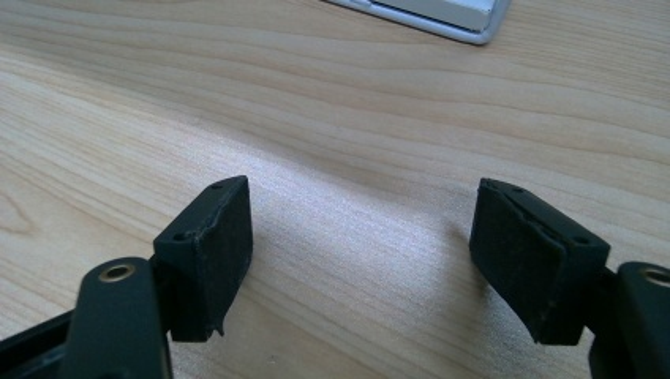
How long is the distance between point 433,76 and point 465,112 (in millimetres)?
21

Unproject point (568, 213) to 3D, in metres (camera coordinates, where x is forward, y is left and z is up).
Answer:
(0.113, -0.077, -0.008)

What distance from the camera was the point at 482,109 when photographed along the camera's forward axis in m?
0.133

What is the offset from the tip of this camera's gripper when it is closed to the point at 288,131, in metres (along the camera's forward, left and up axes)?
(0.015, 0.026, 0.028)

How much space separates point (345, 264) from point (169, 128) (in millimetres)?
83

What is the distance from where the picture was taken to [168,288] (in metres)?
0.064

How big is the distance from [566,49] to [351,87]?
0.322 feet

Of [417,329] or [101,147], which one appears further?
[101,147]

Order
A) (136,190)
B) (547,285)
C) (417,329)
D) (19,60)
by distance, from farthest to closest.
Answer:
(19,60)
(136,190)
(417,329)
(547,285)

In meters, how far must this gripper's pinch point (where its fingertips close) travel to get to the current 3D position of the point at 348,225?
0.007

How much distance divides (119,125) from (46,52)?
5.8cm

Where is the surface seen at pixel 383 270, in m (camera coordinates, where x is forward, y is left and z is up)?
(0.103, -0.015, -0.025)

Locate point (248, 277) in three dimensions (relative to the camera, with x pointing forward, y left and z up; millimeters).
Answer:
(102, 25, -26)

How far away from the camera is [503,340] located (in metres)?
0.094

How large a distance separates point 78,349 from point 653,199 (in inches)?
6.29

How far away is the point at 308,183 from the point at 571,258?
7.7 cm

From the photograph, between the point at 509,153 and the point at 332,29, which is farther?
the point at 332,29

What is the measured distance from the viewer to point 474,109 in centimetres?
13.3

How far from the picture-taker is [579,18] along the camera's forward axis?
160 mm

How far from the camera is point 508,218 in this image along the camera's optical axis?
0.078 m

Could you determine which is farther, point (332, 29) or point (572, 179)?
point (332, 29)

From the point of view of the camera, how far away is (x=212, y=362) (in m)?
0.091

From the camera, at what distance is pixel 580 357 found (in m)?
0.088

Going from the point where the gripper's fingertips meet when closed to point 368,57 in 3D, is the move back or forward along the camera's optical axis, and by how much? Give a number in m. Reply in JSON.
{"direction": "forward", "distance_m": 0.034}

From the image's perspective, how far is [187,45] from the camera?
149 mm

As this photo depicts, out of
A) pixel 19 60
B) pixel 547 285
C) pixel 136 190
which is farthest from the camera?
pixel 19 60

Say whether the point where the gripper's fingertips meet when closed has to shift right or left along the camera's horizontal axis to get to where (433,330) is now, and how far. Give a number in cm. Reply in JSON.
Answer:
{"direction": "right", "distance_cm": 1.9}
